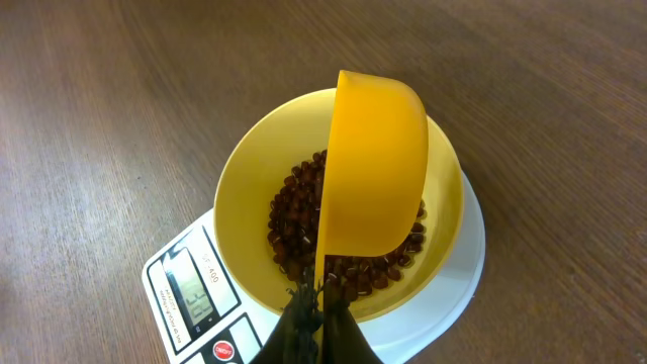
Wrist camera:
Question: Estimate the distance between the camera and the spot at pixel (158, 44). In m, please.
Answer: 0.383 m

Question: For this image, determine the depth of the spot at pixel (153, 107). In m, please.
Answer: 0.338 m

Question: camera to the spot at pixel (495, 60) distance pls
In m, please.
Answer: 0.269 m

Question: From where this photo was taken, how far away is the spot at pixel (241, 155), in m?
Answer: 0.181 m

